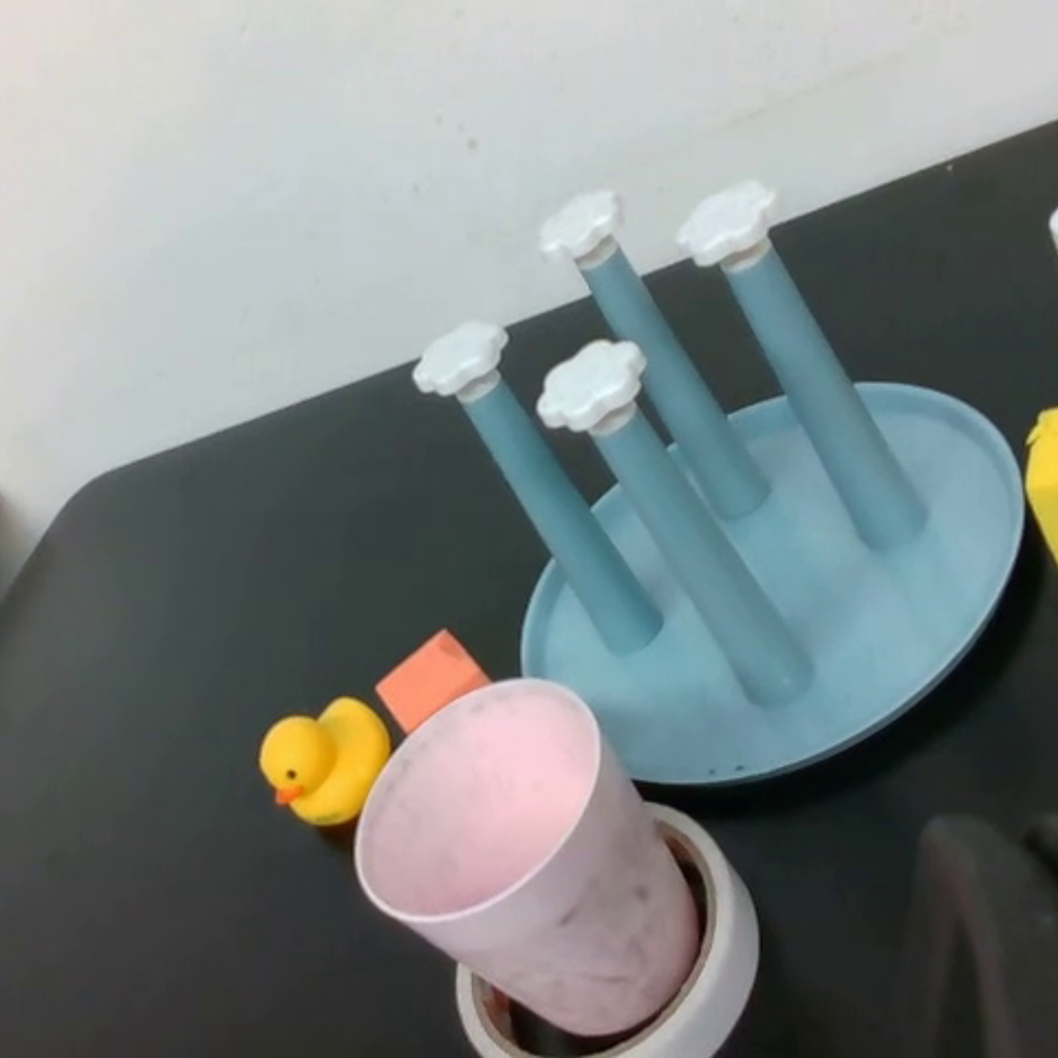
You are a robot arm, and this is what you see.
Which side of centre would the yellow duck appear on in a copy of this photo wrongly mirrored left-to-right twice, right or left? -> left
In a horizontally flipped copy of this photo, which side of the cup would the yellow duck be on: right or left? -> right
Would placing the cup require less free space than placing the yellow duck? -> no
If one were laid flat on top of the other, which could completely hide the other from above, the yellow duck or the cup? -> the cup
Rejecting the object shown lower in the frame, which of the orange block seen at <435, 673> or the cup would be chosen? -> the orange block
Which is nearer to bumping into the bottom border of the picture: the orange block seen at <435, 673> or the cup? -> the cup
